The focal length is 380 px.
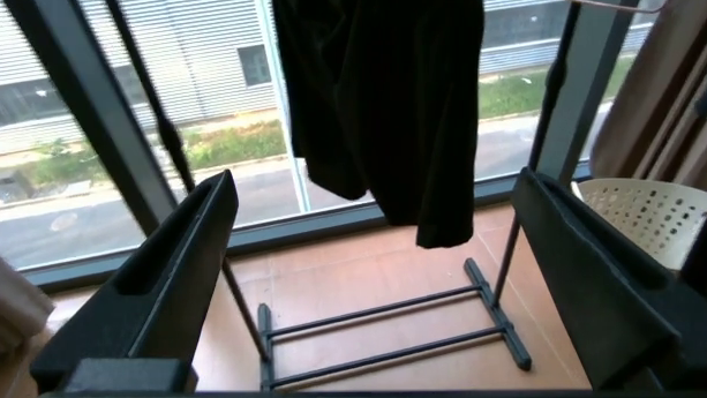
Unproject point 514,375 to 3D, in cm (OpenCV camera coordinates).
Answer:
(47.0, 51.5, 109.0)

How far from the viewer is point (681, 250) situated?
117.5 centimetres

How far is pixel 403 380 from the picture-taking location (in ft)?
3.623

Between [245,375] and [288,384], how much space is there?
14.9 centimetres

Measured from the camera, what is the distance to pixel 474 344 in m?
1.173

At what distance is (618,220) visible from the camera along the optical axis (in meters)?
1.290

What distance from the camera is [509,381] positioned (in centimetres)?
108.0

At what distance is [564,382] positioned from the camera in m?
1.061

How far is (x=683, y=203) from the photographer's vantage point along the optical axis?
116.5 centimetres

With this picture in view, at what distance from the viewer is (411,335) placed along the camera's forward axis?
1213 mm

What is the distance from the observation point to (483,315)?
1.242 m

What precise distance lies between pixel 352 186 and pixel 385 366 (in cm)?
61.4

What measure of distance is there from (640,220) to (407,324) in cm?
86.2

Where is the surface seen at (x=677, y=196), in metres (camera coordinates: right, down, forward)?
(1.019, -0.007, 1.175)

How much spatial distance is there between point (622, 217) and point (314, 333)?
112.7 centimetres

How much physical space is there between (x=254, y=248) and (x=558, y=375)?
115.2 centimetres

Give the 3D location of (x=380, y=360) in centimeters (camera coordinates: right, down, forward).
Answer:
(7.9, 49.4, 114.4)
